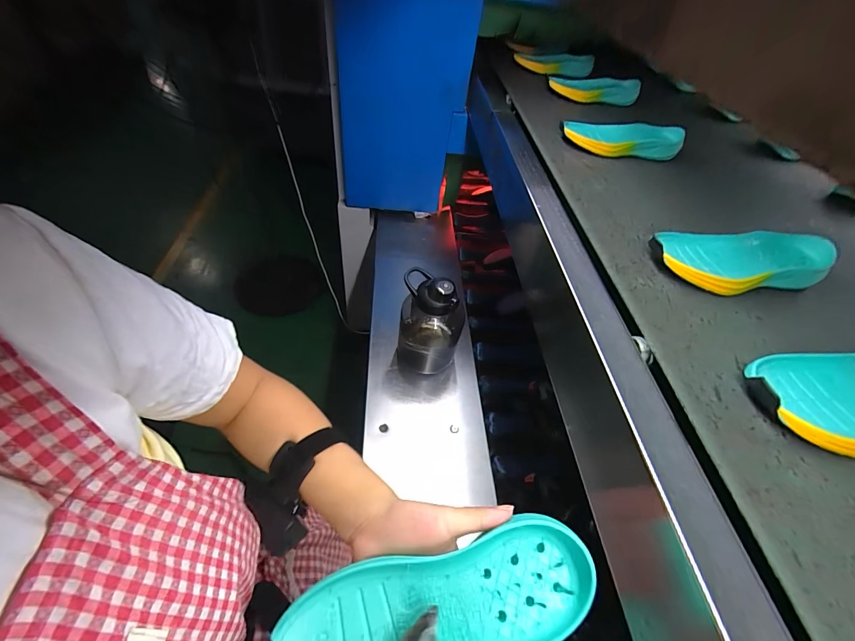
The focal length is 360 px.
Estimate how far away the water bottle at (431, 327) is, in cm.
73.3
